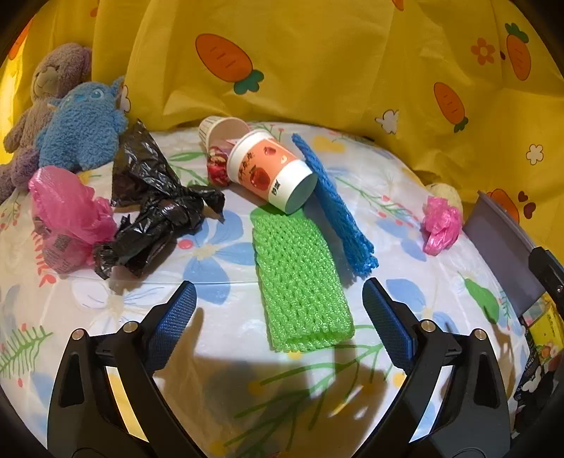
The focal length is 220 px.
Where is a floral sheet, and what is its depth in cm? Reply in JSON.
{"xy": [247, 400], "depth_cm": 9.4}
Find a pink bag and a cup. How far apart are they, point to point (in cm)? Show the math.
Pink bag: pixel (443, 220), depth ≈ 20.6 cm
Cup: pixel (259, 162), depth ≈ 20.5 cm
Difference in the image plane ≈ 22.7 cm
Depth difference = 20.6 − 20.5 = 0.1 cm
Total distance = √(difference in the image plane² + depth difference²) = √(22.7² + 0.1²) = 22.7 cm
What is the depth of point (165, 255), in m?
0.166
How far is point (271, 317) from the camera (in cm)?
12.1
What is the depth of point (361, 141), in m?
0.407
